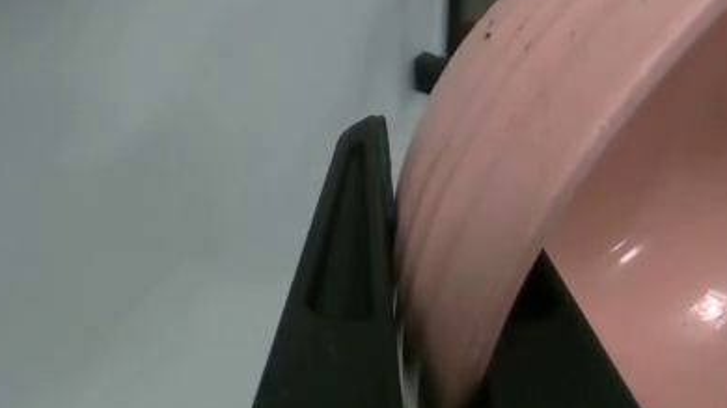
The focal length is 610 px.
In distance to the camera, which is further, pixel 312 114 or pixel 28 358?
pixel 312 114

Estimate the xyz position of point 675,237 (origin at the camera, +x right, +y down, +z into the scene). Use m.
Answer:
(0.079, 0.008, 0.154)

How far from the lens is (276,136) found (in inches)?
9.09

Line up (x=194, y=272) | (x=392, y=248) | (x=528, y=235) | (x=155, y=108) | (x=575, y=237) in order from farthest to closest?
(x=194, y=272)
(x=155, y=108)
(x=575, y=237)
(x=392, y=248)
(x=528, y=235)

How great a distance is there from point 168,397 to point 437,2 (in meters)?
0.208

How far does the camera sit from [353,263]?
0.291ft

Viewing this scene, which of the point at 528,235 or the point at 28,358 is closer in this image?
the point at 528,235

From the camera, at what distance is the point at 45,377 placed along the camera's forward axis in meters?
0.201

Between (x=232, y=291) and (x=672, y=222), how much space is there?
17.1 centimetres

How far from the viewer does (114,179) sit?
0.183 meters

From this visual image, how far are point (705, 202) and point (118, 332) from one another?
0.188 meters

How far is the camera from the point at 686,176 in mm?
148

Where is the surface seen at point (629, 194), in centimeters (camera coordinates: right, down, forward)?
(6.5, -0.2, 14.9)

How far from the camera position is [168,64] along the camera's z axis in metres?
0.177

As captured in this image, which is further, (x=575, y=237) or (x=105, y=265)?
(x=105, y=265)

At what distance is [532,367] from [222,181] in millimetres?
165

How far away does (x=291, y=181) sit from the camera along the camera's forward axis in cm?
25.2

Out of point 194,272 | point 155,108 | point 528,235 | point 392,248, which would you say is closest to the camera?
point 528,235

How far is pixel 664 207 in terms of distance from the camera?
15.2 centimetres

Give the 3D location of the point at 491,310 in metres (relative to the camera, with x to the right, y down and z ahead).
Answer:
(0.015, 0.012, 0.072)

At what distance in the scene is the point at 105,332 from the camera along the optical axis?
0.212 meters

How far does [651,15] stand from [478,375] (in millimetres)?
45

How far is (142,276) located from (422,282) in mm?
154
